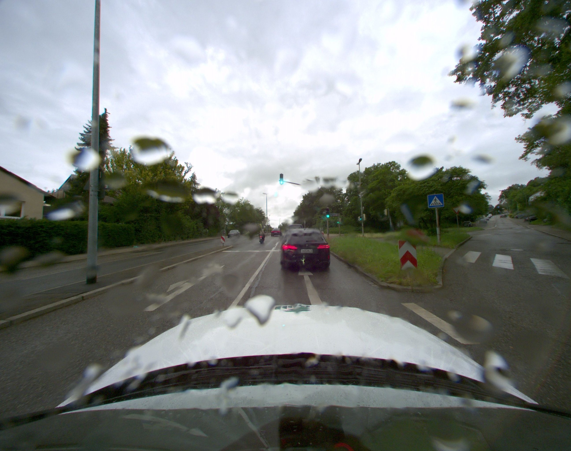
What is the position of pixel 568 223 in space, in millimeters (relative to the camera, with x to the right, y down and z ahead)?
(29886, -77, 22897)

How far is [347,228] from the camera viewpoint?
45.9 m

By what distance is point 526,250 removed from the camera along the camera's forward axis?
10.6 meters

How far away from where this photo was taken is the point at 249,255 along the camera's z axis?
38.7 feet

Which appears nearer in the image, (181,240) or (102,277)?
(102,277)

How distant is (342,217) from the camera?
49425 mm

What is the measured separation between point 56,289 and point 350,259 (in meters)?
8.93

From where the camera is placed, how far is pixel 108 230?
17.3 meters

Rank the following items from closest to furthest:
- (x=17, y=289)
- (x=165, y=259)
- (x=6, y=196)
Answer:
1. (x=17, y=289)
2. (x=165, y=259)
3. (x=6, y=196)

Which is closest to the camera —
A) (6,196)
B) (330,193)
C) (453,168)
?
(453,168)

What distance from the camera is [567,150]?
120 ft

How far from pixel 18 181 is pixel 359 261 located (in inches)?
1075

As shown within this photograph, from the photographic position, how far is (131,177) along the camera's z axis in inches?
856

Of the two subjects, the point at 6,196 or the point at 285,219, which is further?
the point at 6,196

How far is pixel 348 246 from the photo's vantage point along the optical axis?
11421 mm

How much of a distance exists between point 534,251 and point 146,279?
1648 centimetres

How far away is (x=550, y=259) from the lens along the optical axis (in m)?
8.18

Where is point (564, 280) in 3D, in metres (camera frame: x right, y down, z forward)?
(6.98, 1.41, 5.43)

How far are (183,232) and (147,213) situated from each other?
7.88 m

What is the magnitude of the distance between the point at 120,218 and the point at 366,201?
39.4 meters

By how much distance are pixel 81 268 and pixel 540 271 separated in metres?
17.0

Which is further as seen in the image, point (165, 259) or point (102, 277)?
point (165, 259)

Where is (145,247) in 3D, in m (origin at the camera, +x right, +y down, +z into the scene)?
(-13.12, 2.13, 19.52)
